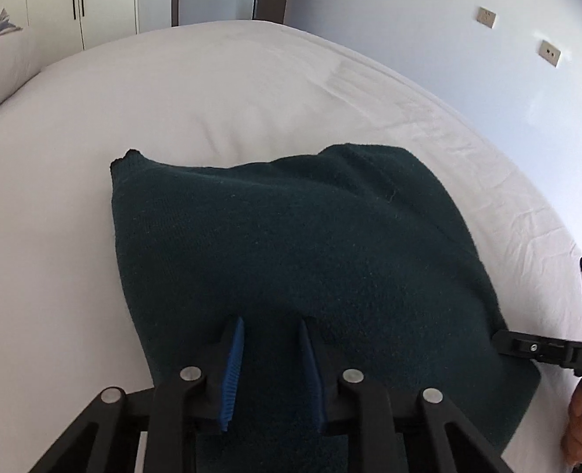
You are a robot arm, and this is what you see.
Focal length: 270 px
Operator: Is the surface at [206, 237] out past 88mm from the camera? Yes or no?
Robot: yes
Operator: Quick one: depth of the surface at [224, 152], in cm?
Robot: ~23.2cm
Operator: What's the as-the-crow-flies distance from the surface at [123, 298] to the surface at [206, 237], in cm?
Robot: ~6.5cm
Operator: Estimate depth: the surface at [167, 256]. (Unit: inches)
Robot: ~5.2in
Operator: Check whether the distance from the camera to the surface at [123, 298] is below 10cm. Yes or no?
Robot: no
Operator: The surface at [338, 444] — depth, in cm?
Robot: ~8.4cm
